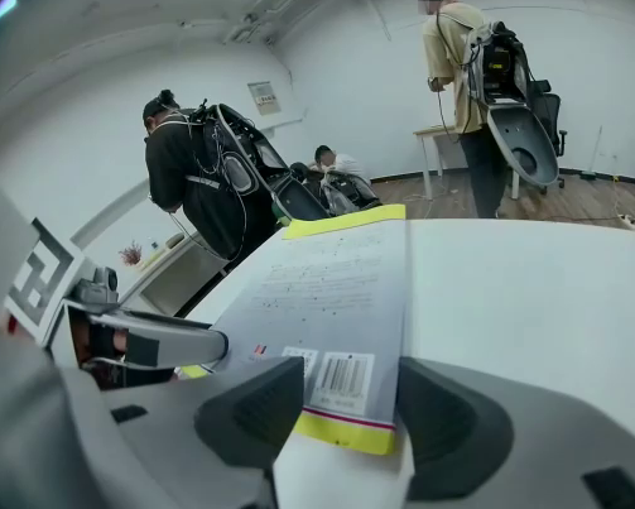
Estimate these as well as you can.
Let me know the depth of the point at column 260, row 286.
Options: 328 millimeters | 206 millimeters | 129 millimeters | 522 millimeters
206 millimeters
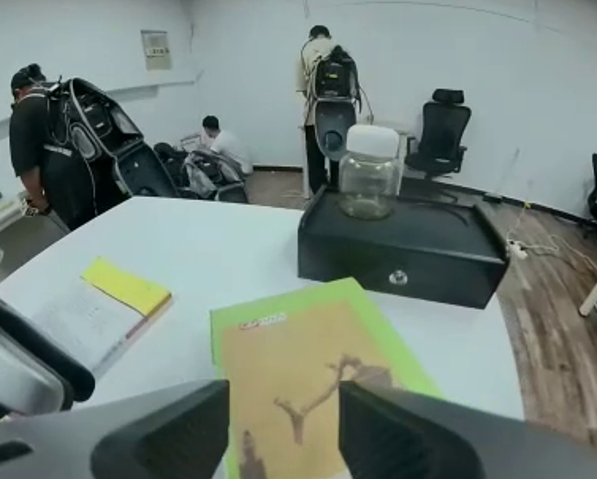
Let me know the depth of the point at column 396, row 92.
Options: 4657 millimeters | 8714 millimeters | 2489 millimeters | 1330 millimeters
2489 millimeters
